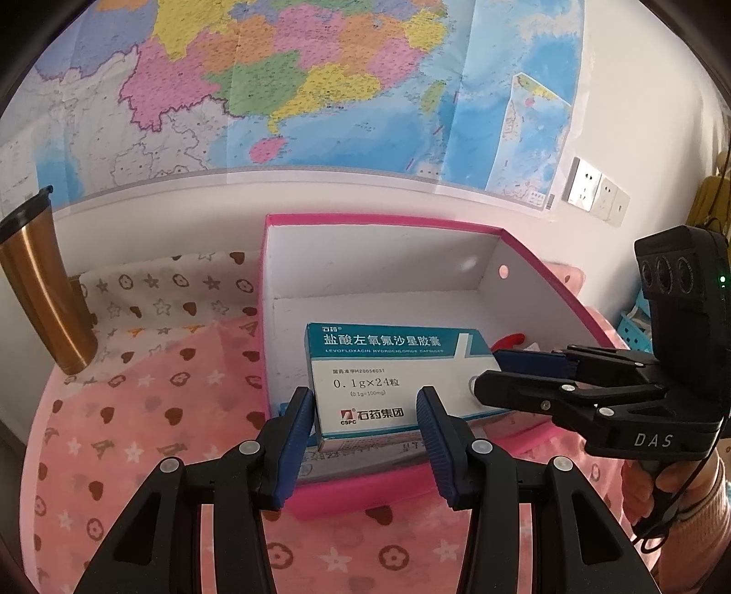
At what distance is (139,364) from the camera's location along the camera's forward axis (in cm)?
21.2

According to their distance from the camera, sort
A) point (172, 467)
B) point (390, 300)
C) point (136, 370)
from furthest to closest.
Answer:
point (390, 300)
point (136, 370)
point (172, 467)

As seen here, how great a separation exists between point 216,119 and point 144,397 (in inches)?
10.59

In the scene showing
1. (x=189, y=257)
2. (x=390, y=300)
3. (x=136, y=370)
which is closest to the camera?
(x=136, y=370)

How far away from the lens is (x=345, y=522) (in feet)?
0.509

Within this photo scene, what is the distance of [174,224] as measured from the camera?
24.6 cm

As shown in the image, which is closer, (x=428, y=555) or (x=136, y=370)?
(x=428, y=555)

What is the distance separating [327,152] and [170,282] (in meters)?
0.222

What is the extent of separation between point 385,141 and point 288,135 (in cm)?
10.1

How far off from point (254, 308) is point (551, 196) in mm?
451

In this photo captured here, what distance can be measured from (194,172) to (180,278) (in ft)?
0.384

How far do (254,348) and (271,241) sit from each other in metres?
0.105

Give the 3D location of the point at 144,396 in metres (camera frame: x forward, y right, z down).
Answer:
(0.189, -0.200, 0.070)

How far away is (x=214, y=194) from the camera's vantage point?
0.243 m

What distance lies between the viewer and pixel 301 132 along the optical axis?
0.227 m

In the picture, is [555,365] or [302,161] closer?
[555,365]

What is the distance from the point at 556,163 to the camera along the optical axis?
0.296 m

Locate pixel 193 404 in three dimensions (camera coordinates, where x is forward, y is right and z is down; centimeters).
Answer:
(19.9, -14.7, 7.2)

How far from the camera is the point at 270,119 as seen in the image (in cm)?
21.0

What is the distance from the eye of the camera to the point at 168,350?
0.769ft

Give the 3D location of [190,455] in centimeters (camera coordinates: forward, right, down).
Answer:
(16.6, -13.4, 10.4)

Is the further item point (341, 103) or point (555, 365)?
point (341, 103)

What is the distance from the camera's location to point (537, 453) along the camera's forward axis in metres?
0.207
